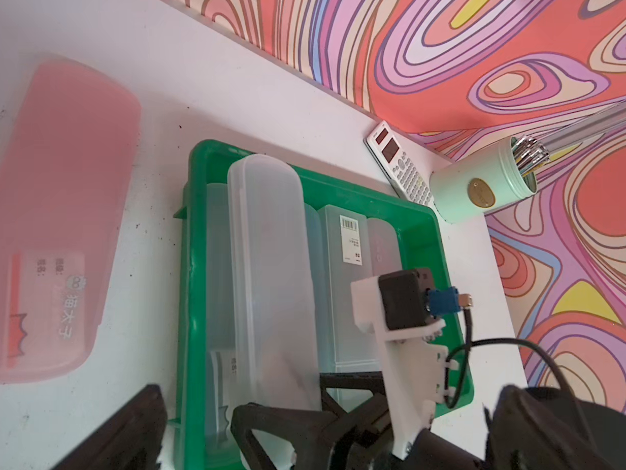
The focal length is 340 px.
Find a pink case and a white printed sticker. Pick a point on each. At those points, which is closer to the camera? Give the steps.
Pink case: pixel (23, 317), depth ≈ 20.6 cm
White printed sticker: pixel (348, 224), depth ≈ 42.0 cm
Compare the depths: 20.6 < 42.0
Closer: pink case
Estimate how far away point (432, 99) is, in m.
0.626
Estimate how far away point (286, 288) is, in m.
0.271
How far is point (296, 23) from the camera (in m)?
0.457
